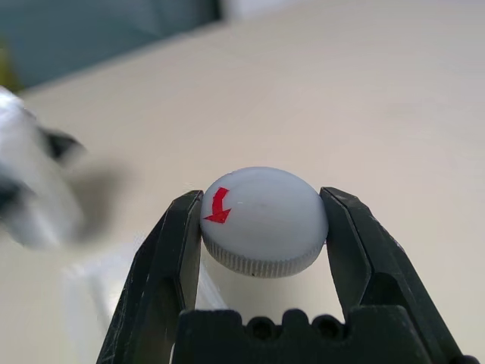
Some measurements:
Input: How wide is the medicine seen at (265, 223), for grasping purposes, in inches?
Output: 1.9 in.
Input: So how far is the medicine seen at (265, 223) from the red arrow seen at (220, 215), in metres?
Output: 0.017 m.
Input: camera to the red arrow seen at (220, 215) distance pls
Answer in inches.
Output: 4.4 in.
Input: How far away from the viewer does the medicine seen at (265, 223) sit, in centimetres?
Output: 10.9 cm.
